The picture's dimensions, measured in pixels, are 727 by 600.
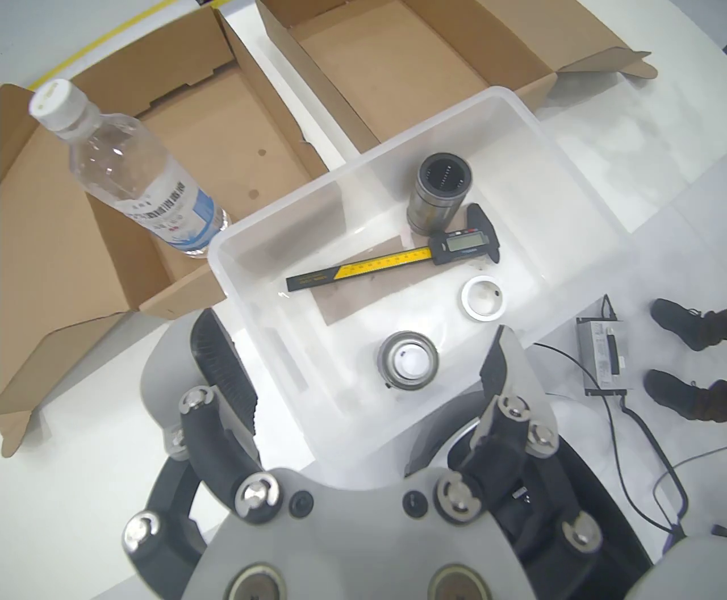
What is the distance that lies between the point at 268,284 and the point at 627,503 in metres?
0.921

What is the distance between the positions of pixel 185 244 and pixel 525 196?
352 millimetres

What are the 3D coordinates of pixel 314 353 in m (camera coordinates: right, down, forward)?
(-0.046, 0.044, 0.288)

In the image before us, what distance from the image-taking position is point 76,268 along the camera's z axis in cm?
25.1

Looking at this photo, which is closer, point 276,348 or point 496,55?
point 276,348

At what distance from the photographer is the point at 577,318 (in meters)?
1.011

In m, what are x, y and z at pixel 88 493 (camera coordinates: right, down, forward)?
(-0.294, 0.198, 0.267)

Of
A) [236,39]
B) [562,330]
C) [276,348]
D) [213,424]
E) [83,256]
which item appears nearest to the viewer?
[213,424]

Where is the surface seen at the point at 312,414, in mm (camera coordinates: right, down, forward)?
(-35, 78, 206)

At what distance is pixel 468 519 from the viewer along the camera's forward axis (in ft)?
0.179

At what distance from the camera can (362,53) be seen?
35.4cm

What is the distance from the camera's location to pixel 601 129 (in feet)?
1.081

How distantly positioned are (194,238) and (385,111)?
0.278 metres

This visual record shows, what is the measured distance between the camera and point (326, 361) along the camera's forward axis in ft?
0.939

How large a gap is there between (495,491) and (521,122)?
11.29 inches

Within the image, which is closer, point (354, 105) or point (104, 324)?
point (104, 324)

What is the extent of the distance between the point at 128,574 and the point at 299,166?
491mm

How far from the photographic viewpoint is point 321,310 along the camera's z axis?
0.295 m

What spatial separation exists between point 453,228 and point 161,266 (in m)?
0.335

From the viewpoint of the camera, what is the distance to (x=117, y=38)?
52.4 centimetres

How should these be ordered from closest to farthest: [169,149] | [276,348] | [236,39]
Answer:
[276,348], [236,39], [169,149]

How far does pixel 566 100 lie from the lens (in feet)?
1.107

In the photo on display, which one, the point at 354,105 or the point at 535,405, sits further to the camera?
the point at 354,105
